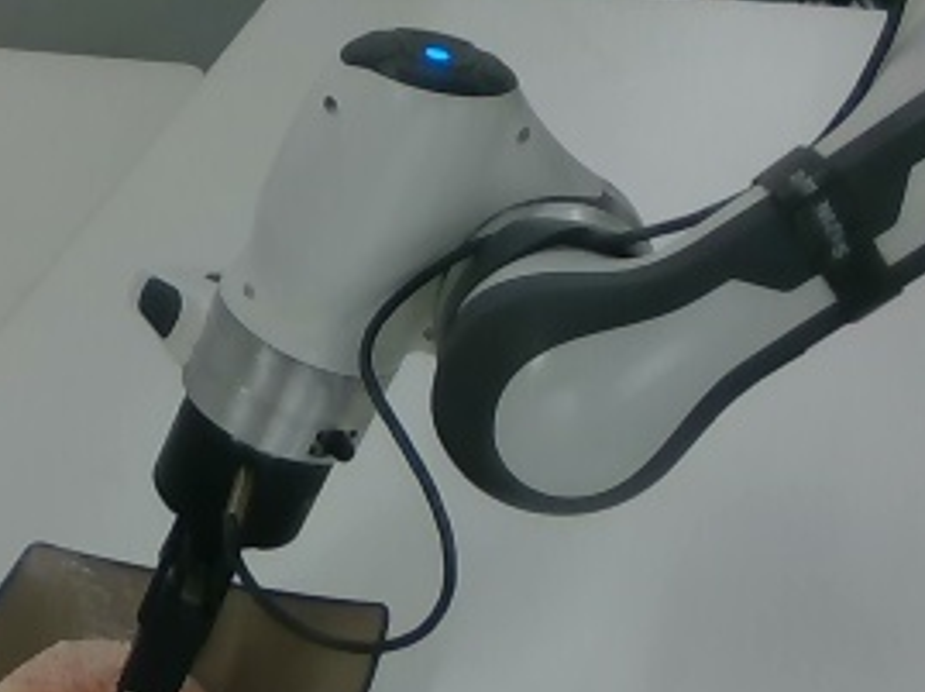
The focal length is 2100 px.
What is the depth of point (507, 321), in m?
0.791
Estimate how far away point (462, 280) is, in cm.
85.2
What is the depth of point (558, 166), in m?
0.857
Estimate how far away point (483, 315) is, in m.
0.808
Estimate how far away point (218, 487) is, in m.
0.923
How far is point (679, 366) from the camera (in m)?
0.784
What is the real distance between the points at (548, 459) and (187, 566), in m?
0.207
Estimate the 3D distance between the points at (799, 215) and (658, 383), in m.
0.079
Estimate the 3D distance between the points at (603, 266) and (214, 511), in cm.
21.4
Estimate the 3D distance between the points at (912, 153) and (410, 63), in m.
0.194
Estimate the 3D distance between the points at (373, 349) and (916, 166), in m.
0.228
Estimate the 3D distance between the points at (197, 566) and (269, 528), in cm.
3.8
